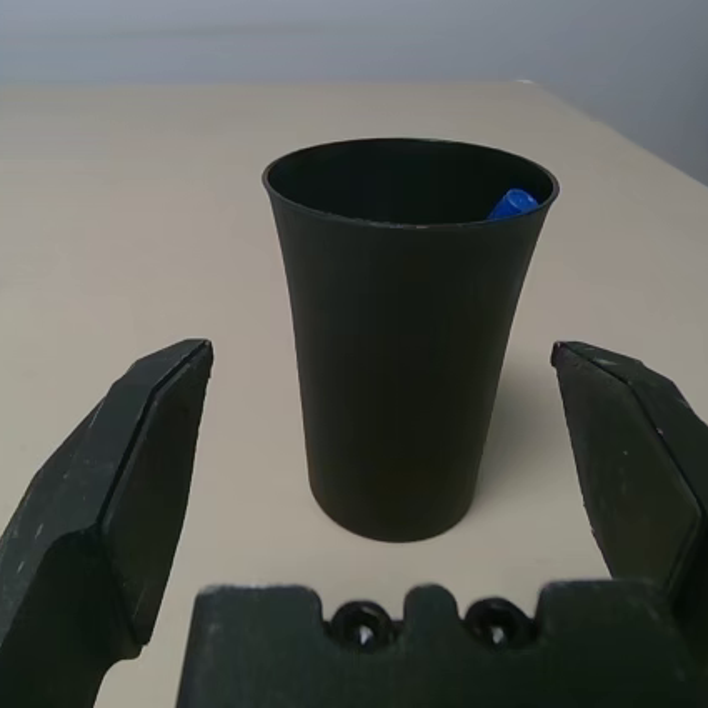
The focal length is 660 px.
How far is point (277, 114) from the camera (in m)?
0.825
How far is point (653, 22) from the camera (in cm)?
134.5
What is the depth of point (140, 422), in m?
0.095
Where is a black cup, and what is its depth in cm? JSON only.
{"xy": [410, 327], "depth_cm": 18.0}
